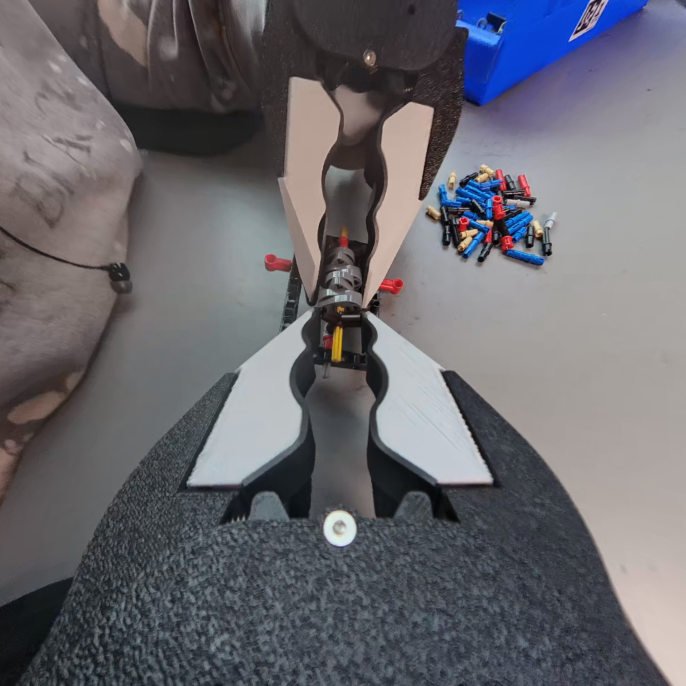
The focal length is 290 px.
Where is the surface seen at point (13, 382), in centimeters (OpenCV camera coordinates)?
(-18.2, 2.2, 15.8)

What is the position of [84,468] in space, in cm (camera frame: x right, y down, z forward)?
(-15.1, 7.4, 16.8)

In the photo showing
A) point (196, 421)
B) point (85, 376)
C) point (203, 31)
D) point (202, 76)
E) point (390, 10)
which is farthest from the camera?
point (202, 76)

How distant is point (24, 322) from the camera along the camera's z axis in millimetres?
163

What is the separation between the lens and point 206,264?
0.225m

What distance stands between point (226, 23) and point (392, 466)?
316 mm

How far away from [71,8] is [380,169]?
0.936 ft

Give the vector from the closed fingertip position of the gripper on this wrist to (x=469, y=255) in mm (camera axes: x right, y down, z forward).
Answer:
(90, -48, 52)

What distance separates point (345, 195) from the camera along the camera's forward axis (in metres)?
0.243

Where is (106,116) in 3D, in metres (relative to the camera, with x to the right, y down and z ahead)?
(-0.180, -0.173, 0.220)

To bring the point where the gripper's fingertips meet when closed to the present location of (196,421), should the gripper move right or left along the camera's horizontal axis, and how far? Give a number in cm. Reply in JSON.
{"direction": "left", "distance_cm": 3.9}

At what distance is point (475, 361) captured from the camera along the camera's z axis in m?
0.175

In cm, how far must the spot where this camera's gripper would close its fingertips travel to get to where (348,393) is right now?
5.0

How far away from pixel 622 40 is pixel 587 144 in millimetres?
182

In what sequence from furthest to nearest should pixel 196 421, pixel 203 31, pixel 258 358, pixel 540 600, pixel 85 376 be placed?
pixel 203 31 > pixel 85 376 > pixel 258 358 > pixel 196 421 > pixel 540 600

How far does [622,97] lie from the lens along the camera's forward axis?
26.5 cm

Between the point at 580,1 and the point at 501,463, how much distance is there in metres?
0.406

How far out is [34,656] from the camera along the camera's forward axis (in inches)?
4.64

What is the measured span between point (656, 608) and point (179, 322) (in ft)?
0.958

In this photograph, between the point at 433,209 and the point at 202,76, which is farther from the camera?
the point at 202,76

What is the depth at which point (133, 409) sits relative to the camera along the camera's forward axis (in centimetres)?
18.1

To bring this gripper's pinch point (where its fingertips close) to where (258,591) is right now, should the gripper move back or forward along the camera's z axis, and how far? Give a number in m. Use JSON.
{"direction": "back", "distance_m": 0.108}

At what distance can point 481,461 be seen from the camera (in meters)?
0.068

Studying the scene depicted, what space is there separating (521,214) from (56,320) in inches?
12.52

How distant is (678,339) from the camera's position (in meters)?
0.170
